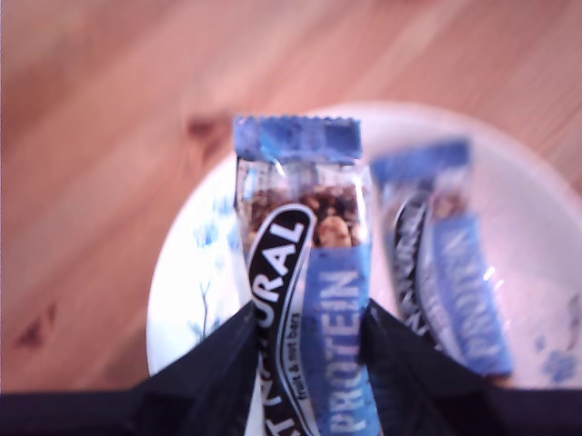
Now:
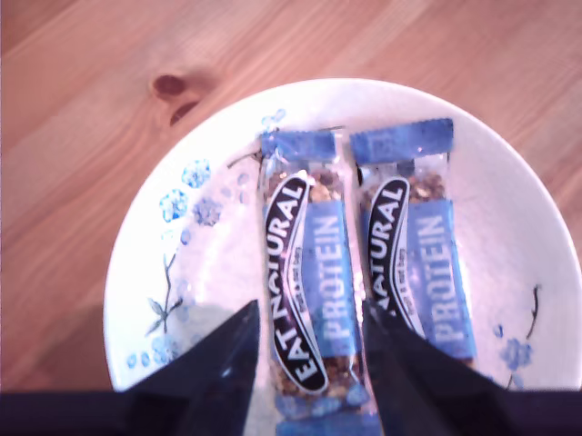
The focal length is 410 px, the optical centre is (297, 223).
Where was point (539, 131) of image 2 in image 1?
[566, 138]
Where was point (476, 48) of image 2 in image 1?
[494, 63]
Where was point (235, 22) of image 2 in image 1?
[258, 62]
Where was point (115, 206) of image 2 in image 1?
[156, 238]
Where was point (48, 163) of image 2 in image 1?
[96, 202]
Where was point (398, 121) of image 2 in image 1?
[417, 139]
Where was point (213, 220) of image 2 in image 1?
hidden
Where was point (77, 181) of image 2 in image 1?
[122, 217]
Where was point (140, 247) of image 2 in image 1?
[177, 274]
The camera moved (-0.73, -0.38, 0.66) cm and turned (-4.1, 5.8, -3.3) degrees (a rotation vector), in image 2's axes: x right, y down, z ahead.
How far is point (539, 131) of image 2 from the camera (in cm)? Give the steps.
In image 1: (566, 138)
Lens distortion: small
Without the rotation = (566, 138) rotated by (4.1, -5.8, 3.3) degrees = (519, 127)
Parallax in x = 519 − 539 = -20 px
Pixels from centre = 519 − 297 = 222 px
Depth = (focal length × move right − pixels from centre × move ahead) / parallax = (410 × (-0.73) − 222 × 0.66) / (-20) = (-299.3 − 146.52) / (-20) = -445.82 / (-20) = 22.3 cm
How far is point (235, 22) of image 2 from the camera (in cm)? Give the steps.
In image 1: (258, 62)
Lens distortion: small
Without the rotation = (258, 62) rotated by (4.1, -5.8, 3.3) degrees = (224, 21)
Parallax in x = 224 − 235 = -11 px
Pixels from centre = 224 − 297 = -73 px
Depth = (focal length × move right − pixels from centre × move ahead) / parallax = (410 × (-0.73) − (-73) × 0.66) / (-11) = (-299.3 − (-48.18)) / (-11) = -251.12 / (-11) = 22.8 cm
